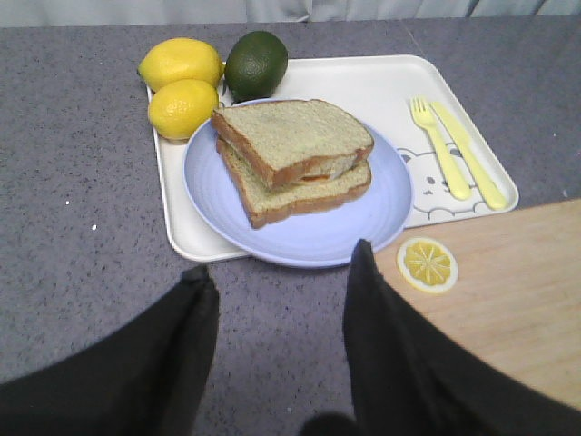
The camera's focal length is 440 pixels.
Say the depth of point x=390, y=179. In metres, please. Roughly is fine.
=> 0.46 metres
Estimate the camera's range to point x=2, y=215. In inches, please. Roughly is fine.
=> 16 inches
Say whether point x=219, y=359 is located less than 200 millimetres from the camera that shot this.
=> no
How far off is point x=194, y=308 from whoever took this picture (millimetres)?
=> 97 millimetres
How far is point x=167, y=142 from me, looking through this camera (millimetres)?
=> 474 millimetres
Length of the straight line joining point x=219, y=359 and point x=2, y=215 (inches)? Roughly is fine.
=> 9 inches
